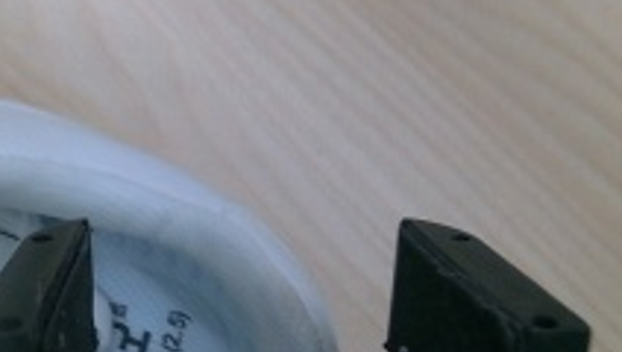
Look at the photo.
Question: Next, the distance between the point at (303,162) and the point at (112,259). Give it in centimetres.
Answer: 8.5

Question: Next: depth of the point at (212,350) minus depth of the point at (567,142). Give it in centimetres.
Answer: -8.5

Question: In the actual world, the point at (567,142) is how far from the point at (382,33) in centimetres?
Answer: 7.6

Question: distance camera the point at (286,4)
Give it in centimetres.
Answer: 22.5

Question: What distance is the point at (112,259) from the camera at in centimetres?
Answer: 15.6

